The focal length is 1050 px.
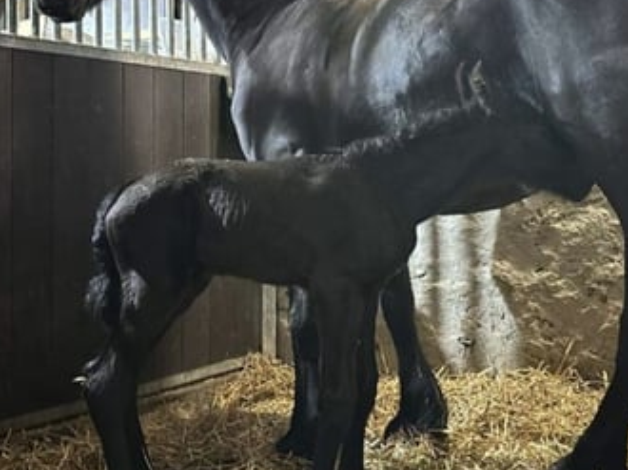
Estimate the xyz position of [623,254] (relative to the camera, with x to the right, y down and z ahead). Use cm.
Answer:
(85, 5, 283)

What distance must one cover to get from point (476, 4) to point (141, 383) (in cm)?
128

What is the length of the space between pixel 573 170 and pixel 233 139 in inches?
43.4

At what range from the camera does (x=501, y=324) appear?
3184mm

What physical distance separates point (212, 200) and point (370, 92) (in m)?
0.52

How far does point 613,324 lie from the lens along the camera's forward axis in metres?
3.01

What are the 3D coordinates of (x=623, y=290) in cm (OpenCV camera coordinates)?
(86, 15, 287)

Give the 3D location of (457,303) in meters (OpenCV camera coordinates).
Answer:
(0.44, 0.21, 3.18)

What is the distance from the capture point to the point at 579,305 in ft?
10.1

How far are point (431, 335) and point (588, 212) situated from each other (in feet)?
1.97

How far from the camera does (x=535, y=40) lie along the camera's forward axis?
101 inches

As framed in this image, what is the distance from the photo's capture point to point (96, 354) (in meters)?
2.77

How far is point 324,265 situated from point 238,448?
1.93 feet

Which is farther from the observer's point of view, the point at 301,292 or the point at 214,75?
the point at 214,75

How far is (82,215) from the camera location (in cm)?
294

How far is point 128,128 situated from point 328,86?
0.60 metres

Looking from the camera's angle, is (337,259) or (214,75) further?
(214,75)

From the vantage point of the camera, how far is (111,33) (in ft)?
10.6

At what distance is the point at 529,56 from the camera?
2564 millimetres

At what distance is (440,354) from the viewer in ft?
10.3
